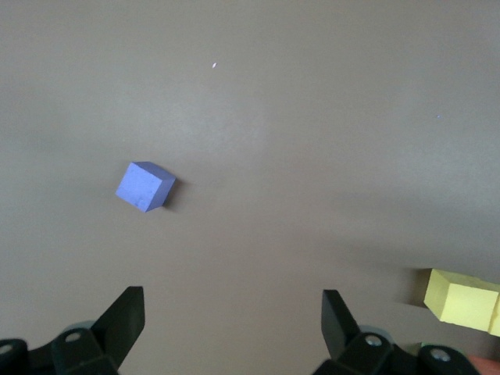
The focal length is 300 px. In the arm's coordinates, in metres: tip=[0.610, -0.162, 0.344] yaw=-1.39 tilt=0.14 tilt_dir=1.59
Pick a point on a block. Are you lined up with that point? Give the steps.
Block: at (146, 183)
Where the gripper would land: (275, 213)
Gap right in the picture ≈ -0.198 m
Gap up in the picture ≈ 0.056 m
Picture right, in the arm's axes = (cos(yaw), sin(yaw)) = (cos(-1.39), sin(-1.39)) = (0.180, -0.984)
Picture up, in the arm's axes = (-sin(yaw), cos(yaw)) = (0.984, 0.180)
Move = gap right × picture right + gap up × picture up = -0.198 × (0.180, -0.984) + 0.056 × (0.984, 0.180) = (0.019, 0.205) m
Target = tip + move = (0.610, -0.162) + (0.019, 0.205) = (0.629, 0.043) m
Distance to move = √(0.019² + 0.205²) = 0.206 m
Lined up (within 0.02 m)? 0.206 ≥ 0.02, so no
